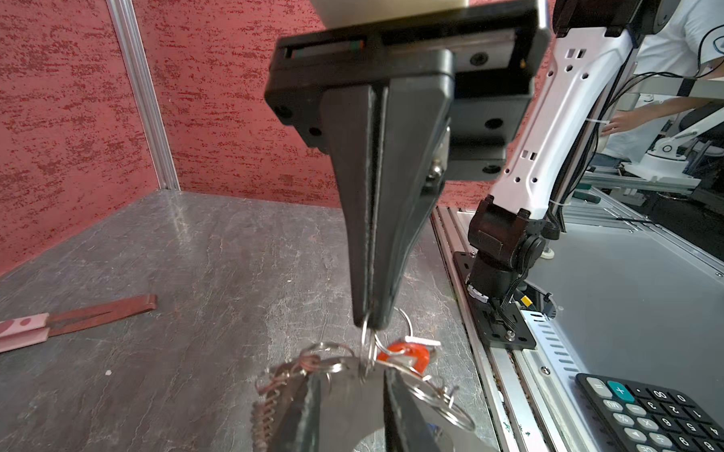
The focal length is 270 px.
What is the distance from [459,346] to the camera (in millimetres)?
366

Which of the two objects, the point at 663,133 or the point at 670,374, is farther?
the point at 663,133

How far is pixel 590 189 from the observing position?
0.909 meters

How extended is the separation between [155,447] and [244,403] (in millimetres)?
78

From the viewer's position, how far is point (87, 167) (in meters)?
0.532

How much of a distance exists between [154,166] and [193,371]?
619mm

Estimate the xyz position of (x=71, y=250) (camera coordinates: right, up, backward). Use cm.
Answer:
(-51.5, -4.1, -45.9)

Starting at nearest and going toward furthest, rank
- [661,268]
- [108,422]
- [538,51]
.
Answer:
[538,51]
[108,422]
[661,268]

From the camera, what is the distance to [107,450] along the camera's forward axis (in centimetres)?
23.5

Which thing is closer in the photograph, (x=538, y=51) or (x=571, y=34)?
(x=538, y=51)

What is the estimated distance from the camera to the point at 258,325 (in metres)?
0.364

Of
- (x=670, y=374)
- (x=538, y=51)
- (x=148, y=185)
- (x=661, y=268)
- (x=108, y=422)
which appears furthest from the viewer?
(x=148, y=185)

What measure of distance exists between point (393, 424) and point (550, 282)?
534 millimetres

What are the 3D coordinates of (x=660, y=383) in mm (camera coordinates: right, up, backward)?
(365, -181, -346)

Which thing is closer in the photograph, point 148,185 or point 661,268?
point 661,268

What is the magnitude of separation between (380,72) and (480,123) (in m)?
0.049

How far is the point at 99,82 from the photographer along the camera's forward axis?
1.786 feet

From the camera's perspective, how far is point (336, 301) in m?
0.415

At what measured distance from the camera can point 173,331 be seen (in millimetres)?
343

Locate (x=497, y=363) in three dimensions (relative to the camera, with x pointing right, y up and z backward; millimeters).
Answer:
(170, -162, -348)

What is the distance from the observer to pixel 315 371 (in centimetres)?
9.5

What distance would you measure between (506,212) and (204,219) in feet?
1.885

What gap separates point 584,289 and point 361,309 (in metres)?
0.556
